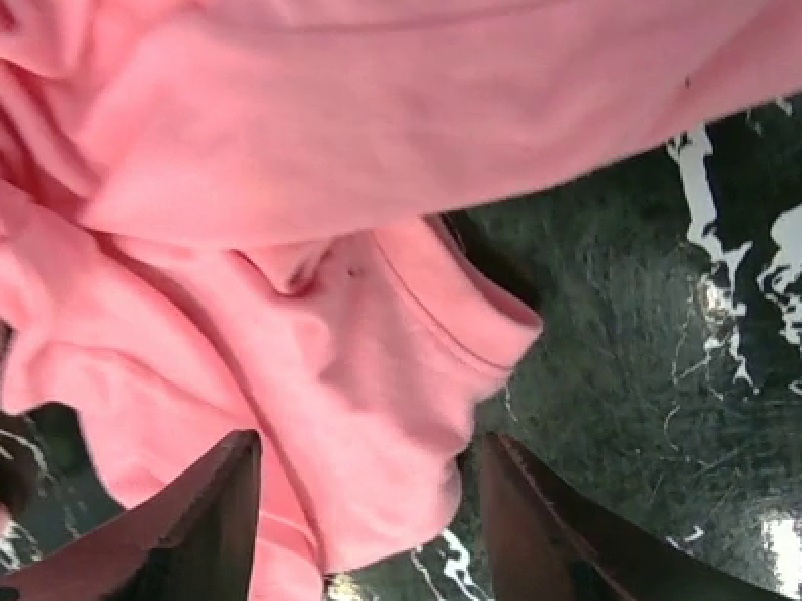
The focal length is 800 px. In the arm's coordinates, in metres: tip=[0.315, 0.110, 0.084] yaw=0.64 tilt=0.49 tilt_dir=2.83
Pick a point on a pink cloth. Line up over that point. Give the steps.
Pink cloth: pixel (132, 108)
Spot straight below the gripper: (440, 319)
Gap right in the picture ≈ -0.073 m
Gap up in the picture ≈ 0.052 m
Picture right, in the arm's axes = (cos(yaw), sin(yaw)) = (cos(0.64), sin(0.64)) = (0.802, 0.597)
Picture up, in the arm's axes = (-sin(yaw), cos(yaw)) = (-0.597, 0.802)
Move = gap right × picture right + gap up × picture up = -0.073 × (0.802, 0.597) + 0.052 × (-0.597, 0.802) = (-0.090, -0.002) m
Goal = tip + move = (0.315, 0.110) + (-0.090, -0.002) = (0.225, 0.108) m
Distance to move = √((-0.090)² + (-0.002)²) = 0.090 m
Lined up before moving (within 0.02 m)? 0.090 ≥ 0.02, so no
